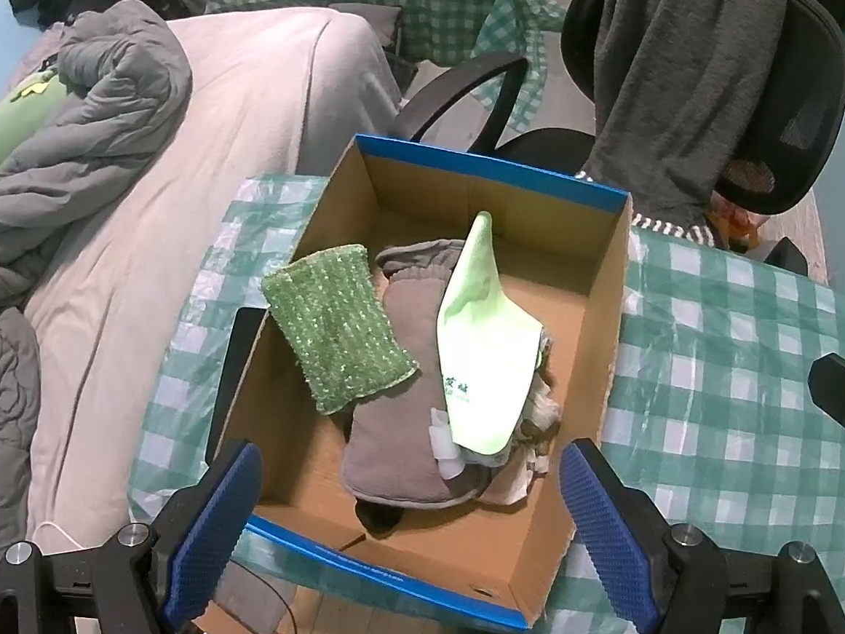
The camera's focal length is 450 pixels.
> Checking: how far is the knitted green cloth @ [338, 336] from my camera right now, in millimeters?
The knitted green cloth @ [338, 336] sits about 304 millimeters away.
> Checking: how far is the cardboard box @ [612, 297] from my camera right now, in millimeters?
The cardboard box @ [612, 297] sits about 290 millimeters away.
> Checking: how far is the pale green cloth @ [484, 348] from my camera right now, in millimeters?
The pale green cloth @ [484, 348] sits about 325 millimeters away.
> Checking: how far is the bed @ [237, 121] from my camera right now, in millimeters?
The bed @ [237, 121] sits about 865 millimeters away.
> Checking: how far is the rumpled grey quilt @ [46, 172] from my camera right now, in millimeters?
The rumpled grey quilt @ [46, 172] sits about 696 millimeters away.
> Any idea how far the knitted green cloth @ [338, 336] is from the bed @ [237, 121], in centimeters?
Best guess: 79.3 centimeters.
